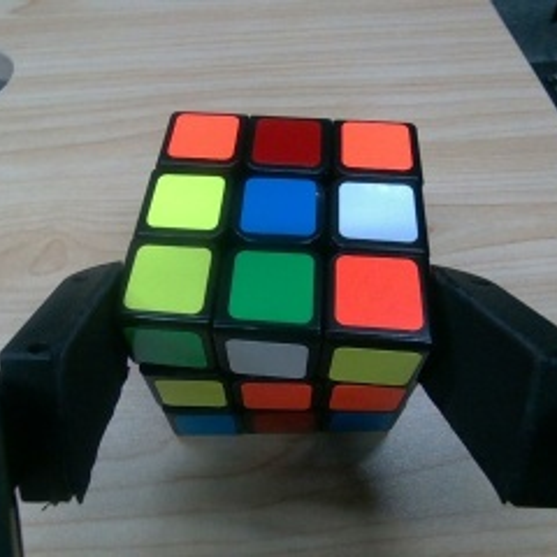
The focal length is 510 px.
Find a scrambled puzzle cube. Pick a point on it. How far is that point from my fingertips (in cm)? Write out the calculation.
Where the fingertips would meet: pixel (262, 307), depth ≈ 11.2 cm
Scrambled puzzle cube: pixel (275, 298), depth ≈ 8.2 cm
Ahead = object depth − fingertip depth = 8.2 − 11.2 = -3.0 cm
Right of the fingertips ≈ 0.0 cm
Down from the fingertips ≈ -0.3 cm
Total distance = √(ahead² + right² + down²) = √((-3.0)² + 0.0² + (-0.3)²) = 3.0 cm
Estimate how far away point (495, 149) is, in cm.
18.1
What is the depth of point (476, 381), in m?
0.079
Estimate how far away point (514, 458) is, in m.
0.071
